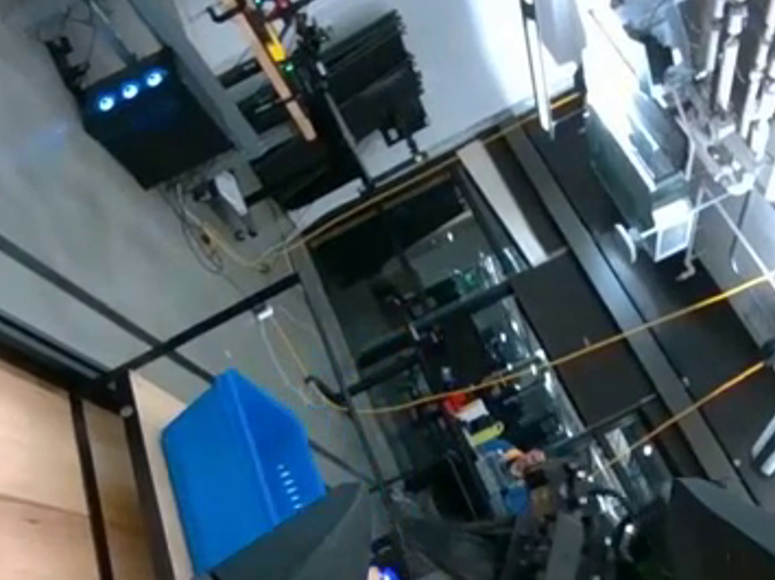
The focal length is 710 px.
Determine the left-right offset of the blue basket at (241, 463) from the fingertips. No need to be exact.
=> Left 14 centimeters.
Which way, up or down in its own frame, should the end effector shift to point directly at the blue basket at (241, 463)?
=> Down.
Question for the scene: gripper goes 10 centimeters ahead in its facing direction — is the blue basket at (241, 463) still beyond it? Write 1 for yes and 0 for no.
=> 1
